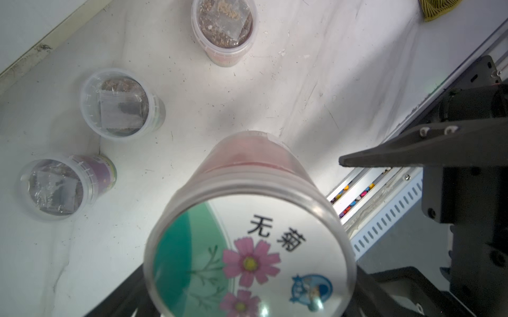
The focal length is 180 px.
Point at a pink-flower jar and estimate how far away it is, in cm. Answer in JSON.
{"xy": [249, 251], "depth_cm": 6.1}
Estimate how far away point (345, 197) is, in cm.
30.8
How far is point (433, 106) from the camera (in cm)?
30.3
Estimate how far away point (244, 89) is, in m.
0.258
